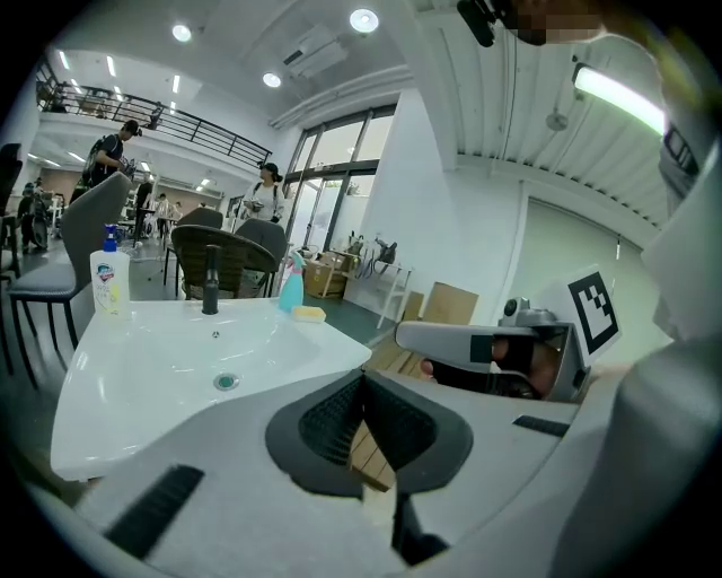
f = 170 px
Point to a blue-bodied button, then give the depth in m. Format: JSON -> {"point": null, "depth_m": null}
